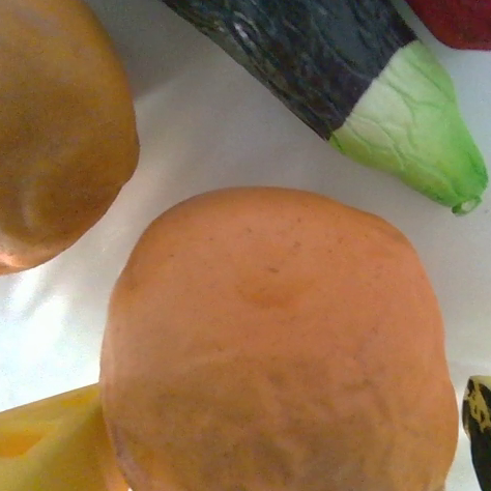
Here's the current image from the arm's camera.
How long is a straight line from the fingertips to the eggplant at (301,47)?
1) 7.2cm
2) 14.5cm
1
